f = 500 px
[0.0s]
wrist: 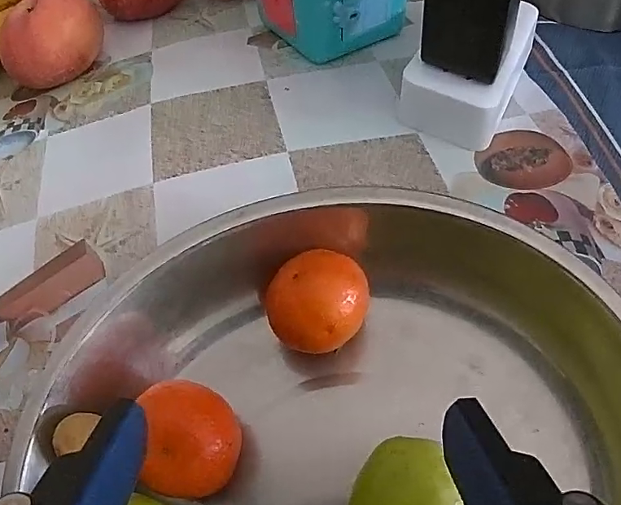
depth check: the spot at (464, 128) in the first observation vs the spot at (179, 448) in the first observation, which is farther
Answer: Of the spot at (464, 128) in the first observation and the spot at (179, 448) in the first observation, the more remote from the camera is the spot at (464, 128) in the first observation.
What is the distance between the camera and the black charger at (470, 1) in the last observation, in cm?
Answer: Measured from the camera, the black charger at (470, 1) in the last observation is 18.0 centimeters away.
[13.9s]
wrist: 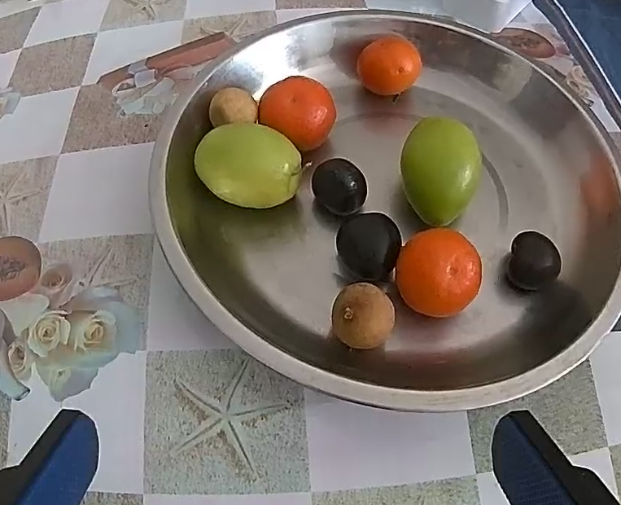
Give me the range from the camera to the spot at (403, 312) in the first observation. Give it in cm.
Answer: Relative to the camera, the spot at (403, 312) in the first observation sits at a depth of 18.6 centimeters.
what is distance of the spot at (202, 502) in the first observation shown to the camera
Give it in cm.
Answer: The distance from the camera to the spot at (202, 502) in the first observation shown is 15.6 centimeters.
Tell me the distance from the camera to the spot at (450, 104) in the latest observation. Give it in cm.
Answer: The camera's distance to the spot at (450, 104) in the latest observation comes out to 27.9 centimeters.
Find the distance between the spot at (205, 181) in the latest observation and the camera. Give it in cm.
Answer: Along the camera's viewing axis, the spot at (205, 181) in the latest observation is 22.3 centimeters out.
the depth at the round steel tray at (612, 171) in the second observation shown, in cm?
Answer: The depth of the round steel tray at (612, 171) in the second observation shown is 21.8 centimeters.
